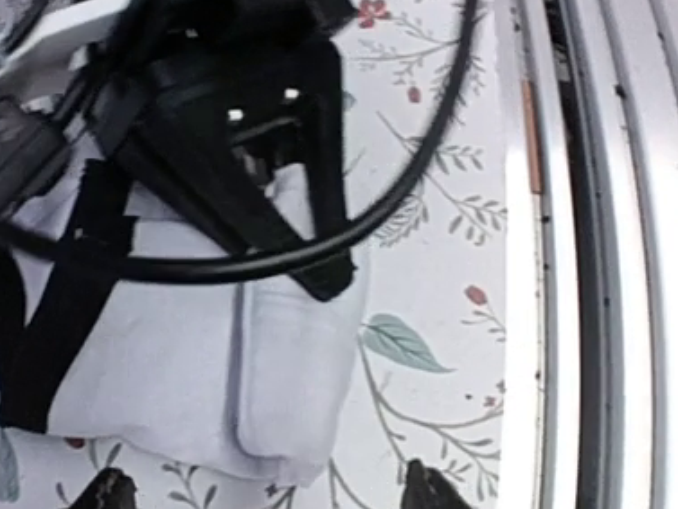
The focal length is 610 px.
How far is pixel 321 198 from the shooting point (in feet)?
0.636

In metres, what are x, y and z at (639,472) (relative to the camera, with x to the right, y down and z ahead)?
(0.108, 0.079, 0.194)

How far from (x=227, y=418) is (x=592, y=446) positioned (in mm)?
136

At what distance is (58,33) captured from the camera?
0.144 m

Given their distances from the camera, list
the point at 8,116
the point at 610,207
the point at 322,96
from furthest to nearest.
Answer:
the point at 610,207 > the point at 322,96 > the point at 8,116

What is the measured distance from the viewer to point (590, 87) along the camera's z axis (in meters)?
0.249

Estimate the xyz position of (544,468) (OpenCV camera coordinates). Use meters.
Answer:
(0.080, 0.083, 0.220)

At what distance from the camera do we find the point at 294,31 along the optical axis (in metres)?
0.175

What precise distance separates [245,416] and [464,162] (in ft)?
0.419

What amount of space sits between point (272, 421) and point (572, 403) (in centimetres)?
11.7

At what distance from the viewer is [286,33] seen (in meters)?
0.176

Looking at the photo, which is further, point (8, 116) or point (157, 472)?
point (157, 472)

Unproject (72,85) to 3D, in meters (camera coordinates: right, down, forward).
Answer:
(-0.078, -0.049, 0.163)

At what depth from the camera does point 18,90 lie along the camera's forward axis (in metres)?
0.151

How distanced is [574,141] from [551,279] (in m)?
0.066

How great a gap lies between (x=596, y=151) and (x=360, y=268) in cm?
11.6

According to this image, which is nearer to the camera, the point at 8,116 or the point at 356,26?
the point at 8,116

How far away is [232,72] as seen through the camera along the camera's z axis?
16.9 cm

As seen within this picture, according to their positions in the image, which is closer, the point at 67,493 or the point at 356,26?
the point at 67,493

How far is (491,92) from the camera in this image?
0.246 m

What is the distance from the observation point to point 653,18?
0.258 meters

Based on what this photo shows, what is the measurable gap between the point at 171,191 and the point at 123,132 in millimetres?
24

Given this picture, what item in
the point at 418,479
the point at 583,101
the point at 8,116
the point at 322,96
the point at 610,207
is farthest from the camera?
the point at 583,101
